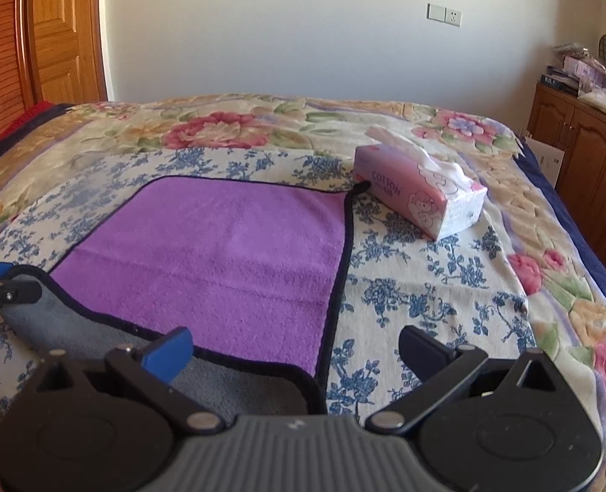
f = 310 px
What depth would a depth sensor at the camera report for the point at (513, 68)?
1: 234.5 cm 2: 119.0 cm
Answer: 2
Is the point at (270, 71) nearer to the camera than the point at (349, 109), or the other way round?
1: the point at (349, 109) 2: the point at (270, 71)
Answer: 1
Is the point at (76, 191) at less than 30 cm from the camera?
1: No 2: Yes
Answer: 1
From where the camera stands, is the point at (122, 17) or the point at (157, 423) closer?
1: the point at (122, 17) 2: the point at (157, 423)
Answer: 2
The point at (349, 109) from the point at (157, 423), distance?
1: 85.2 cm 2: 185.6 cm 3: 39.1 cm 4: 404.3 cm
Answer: 1
